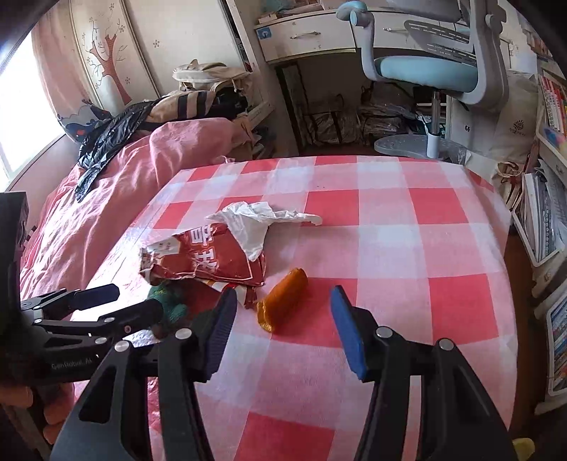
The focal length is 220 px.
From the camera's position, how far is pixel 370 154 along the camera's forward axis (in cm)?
107.4

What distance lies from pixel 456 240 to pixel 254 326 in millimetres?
183

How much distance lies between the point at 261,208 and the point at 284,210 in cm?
2.5

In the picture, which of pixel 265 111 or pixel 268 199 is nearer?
pixel 268 199

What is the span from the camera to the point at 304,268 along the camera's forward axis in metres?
0.177

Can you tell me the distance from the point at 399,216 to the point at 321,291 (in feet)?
0.339

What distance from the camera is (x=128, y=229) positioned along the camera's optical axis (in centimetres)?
30.4

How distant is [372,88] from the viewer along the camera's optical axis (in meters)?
0.990

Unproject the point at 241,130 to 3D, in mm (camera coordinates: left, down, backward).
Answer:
(125, -323, -590)

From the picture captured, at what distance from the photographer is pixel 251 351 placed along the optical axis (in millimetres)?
139

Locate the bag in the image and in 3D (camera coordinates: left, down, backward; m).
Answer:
[212, 259], at (0.065, 0.019, -0.194)

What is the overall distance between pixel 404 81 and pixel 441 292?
52.9cm

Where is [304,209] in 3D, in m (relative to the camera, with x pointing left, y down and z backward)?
(-0.022, -0.030, -0.225)

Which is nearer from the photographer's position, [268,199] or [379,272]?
[379,272]

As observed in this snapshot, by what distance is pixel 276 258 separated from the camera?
0.192 meters

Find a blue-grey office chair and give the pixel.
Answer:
(436, 75)

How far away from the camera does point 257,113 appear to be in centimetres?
74.9

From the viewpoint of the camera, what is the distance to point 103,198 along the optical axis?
0.344 m

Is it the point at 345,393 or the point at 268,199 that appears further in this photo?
the point at 268,199
